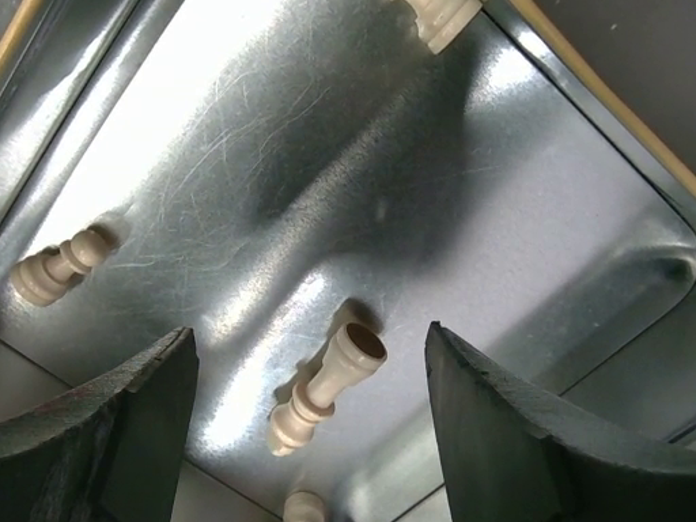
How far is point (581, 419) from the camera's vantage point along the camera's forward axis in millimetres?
87

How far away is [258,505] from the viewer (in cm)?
21.3

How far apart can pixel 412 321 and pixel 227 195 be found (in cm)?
7.3

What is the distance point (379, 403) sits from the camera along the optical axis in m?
0.192

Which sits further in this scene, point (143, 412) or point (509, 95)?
point (509, 95)

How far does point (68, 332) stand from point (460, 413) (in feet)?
0.455

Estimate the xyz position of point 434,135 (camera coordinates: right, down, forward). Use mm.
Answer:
(25, -36, 155)

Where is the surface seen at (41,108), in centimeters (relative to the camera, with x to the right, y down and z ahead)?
(-8.9, -4.4, 15.0)

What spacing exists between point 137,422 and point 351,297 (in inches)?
3.60

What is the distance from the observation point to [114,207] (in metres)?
0.163

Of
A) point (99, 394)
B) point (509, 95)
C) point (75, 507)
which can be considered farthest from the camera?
point (509, 95)

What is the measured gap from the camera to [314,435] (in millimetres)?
199

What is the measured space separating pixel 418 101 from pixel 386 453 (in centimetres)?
12.8

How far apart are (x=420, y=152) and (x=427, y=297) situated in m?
0.047

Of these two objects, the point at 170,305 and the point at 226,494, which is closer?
the point at 170,305

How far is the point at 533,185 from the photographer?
161mm

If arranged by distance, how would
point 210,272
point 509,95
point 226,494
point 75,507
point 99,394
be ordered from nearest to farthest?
point 75,507
point 99,394
point 509,95
point 210,272
point 226,494

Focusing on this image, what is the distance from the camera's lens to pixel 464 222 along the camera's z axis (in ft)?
0.542

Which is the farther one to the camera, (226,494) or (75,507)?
(226,494)

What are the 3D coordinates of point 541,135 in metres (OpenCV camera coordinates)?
(0.055, -0.036, 0.155)

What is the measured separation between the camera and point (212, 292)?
0.574 feet

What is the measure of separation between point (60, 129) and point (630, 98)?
16.5cm

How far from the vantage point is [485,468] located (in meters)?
0.097
